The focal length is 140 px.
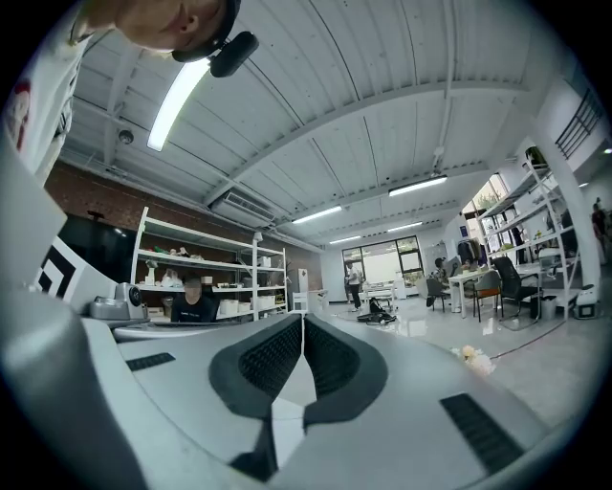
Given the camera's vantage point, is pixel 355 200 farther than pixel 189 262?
Yes

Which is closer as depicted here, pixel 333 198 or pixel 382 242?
pixel 333 198

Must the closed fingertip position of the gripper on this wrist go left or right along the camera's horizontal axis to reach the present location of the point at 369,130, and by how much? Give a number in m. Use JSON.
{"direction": "right", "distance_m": 0.903}

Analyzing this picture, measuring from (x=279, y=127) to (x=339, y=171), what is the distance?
1322 mm

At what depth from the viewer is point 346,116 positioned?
1.263 metres

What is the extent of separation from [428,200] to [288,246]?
15.470 ft

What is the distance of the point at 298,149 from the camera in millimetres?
1949

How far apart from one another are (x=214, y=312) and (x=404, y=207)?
16.423ft

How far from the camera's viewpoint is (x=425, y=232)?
183.72 inches

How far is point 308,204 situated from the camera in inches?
136.11

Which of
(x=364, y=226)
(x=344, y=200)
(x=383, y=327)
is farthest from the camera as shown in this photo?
(x=364, y=226)

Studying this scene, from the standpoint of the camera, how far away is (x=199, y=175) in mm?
2113

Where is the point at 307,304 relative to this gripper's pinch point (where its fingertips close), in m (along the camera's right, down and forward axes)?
(0.059, 1.469, 3.289)

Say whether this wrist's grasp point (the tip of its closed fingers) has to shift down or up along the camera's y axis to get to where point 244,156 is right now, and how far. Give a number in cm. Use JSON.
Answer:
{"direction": "up", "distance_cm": 138.4}

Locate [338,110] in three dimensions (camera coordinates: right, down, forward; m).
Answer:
(0.391, -1.540, 1.309)

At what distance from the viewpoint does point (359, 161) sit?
2194 mm

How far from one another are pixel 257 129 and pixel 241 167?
2.348ft

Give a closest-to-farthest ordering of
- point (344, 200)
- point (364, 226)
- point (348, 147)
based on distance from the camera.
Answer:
point (348, 147)
point (344, 200)
point (364, 226)

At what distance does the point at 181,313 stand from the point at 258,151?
229.0cm

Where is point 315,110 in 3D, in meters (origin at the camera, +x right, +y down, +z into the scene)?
(0.116, -1.577, 1.362)

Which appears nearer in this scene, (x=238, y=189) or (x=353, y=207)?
(x=238, y=189)

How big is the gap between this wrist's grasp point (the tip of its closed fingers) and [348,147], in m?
2.461

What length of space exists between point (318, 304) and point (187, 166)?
5345 mm

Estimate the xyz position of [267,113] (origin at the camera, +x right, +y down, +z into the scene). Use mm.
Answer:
(-453, -1544, 1351)

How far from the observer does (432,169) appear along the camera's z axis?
2190 mm

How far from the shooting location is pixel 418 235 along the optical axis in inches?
188.19

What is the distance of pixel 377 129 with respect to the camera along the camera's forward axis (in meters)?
1.593
